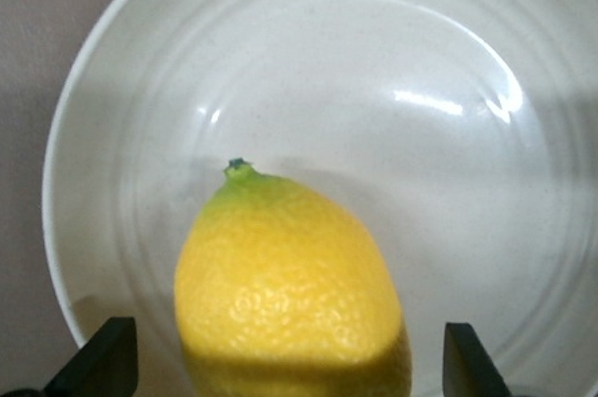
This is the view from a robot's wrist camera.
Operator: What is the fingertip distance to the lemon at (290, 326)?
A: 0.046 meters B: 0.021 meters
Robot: A: 0.046 meters
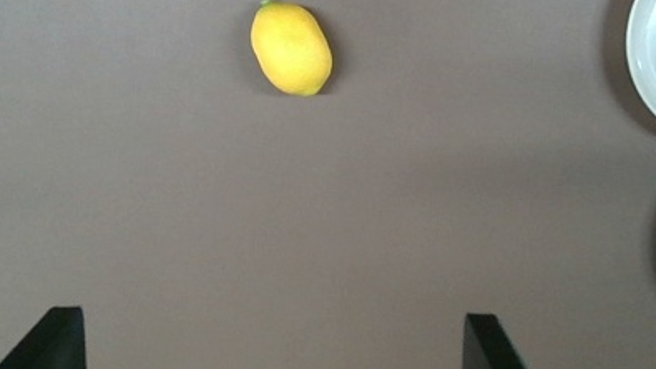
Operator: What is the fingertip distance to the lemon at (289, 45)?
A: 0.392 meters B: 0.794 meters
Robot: A: 0.392 meters
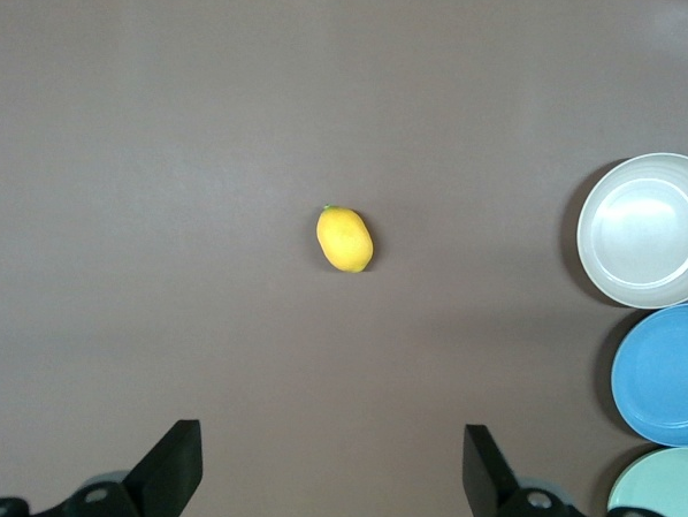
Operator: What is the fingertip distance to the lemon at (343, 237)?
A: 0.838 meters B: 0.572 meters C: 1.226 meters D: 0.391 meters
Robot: D: 0.391 meters
